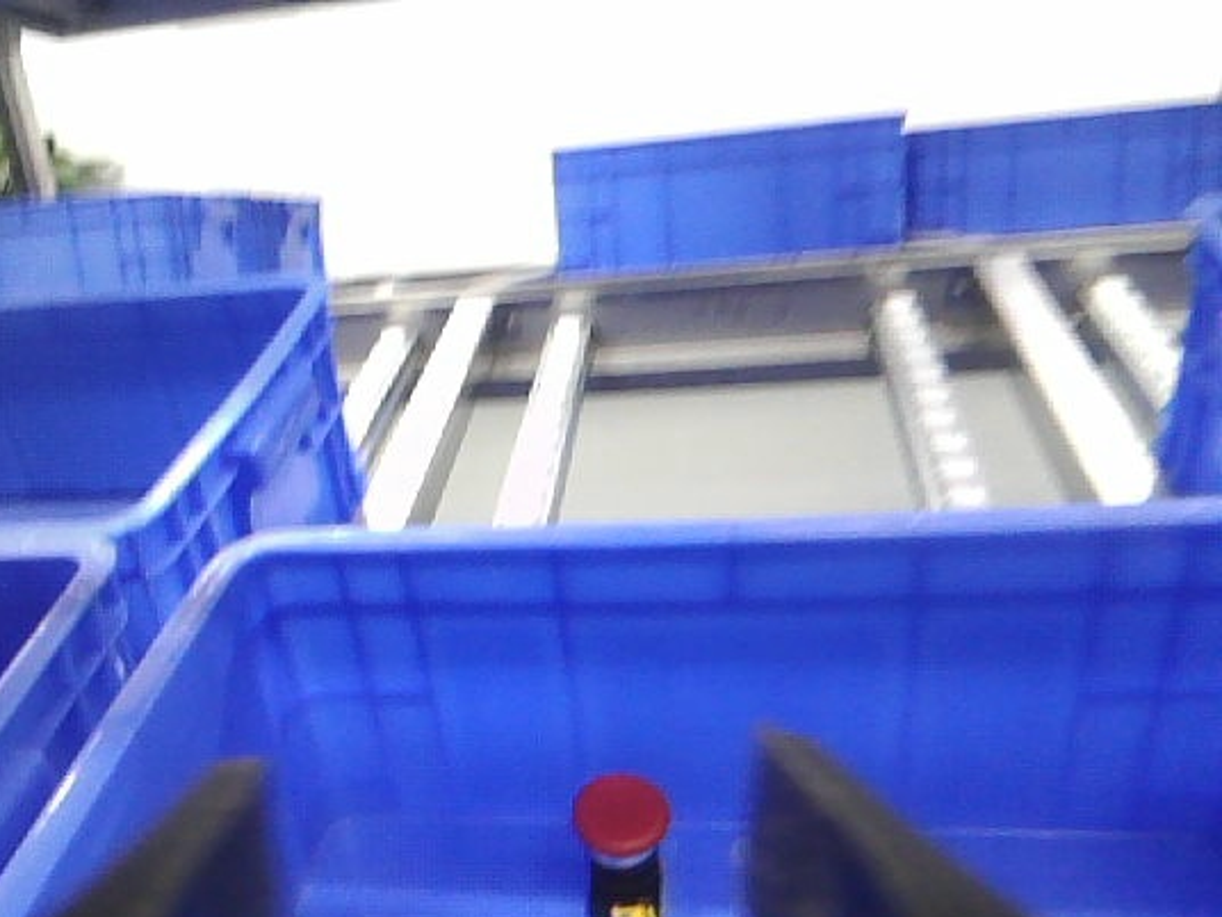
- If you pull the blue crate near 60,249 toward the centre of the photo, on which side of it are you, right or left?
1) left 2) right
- 2
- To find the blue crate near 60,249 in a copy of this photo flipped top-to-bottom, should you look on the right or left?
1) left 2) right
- 1
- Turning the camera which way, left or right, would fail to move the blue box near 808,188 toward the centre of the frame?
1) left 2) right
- 1
